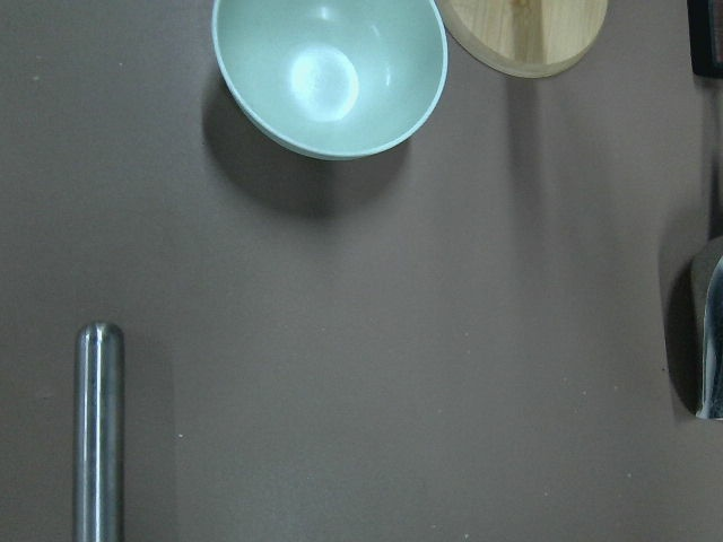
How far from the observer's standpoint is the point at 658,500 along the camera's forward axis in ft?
1.26

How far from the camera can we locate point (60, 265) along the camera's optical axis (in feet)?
0.96

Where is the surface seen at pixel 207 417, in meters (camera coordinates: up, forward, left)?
(-0.087, 0.306, 0.091)

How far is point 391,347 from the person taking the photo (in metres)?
0.34

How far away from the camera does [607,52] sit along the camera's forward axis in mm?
408

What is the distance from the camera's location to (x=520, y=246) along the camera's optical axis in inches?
14.63

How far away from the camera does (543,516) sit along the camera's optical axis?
0.36m

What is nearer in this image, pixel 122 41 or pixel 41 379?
pixel 41 379

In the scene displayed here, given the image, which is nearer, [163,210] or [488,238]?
[163,210]

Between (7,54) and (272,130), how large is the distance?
0.541 ft

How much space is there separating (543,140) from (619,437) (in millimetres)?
224

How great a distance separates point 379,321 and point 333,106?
14.1cm

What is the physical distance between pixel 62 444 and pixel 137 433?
3.8 cm

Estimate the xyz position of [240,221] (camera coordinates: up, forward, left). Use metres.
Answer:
(0.029, 0.322, 0.076)

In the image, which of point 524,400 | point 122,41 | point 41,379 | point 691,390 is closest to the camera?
point 41,379

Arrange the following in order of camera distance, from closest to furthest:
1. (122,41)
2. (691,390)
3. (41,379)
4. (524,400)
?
(41,379) < (122,41) < (524,400) < (691,390)

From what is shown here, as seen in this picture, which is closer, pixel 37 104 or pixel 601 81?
pixel 37 104

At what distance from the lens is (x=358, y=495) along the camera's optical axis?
32.5 centimetres

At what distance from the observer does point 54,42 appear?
0.995 ft

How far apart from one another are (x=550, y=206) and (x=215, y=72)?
248mm

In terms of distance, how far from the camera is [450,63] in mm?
371

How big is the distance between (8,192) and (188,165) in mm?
97

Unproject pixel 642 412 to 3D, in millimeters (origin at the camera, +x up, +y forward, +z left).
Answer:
(-106, 386, -207)
